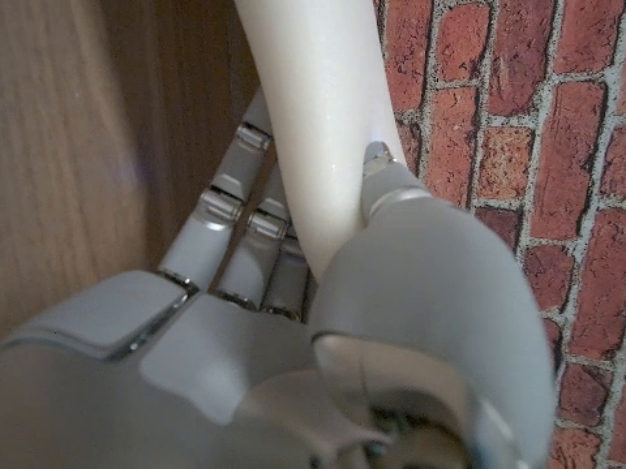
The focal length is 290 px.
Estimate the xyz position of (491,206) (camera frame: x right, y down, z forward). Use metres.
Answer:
(0.247, -0.035, 0.411)

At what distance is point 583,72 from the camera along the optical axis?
36.5cm

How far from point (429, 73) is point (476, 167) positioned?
5.37 inches

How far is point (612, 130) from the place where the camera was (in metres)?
0.36

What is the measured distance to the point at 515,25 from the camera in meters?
0.38

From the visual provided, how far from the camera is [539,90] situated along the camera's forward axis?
0.38 meters

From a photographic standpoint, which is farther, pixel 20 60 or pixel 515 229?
pixel 515 229

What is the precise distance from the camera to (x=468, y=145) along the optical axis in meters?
0.41

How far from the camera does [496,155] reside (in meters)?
0.40

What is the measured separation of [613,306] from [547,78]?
286 millimetres

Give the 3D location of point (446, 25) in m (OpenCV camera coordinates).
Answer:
(0.178, -0.258, 0.401)

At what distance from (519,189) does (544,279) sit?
11.9 centimetres

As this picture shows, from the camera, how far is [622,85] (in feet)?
1.17

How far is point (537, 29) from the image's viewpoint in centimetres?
37.2

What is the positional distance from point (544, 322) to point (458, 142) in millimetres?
262

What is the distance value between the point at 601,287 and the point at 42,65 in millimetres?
566

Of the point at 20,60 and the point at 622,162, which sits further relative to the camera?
the point at 622,162

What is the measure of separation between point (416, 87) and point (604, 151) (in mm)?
239

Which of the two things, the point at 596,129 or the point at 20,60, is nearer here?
the point at 20,60

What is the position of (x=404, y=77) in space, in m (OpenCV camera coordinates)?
(0.130, -0.206, 0.422)

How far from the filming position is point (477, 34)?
0.39 metres
